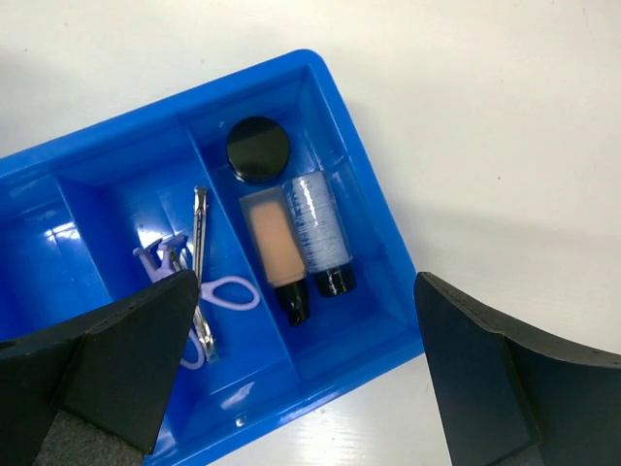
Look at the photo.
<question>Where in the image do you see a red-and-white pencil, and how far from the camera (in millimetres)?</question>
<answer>Red-and-white pencil not visible</answer>
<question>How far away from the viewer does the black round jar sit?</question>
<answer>267 mm</answer>
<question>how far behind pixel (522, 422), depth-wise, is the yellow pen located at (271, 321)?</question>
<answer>Not in the image</answer>
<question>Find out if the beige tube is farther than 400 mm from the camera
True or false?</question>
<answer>False</answer>
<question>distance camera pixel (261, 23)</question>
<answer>304 mm</answer>
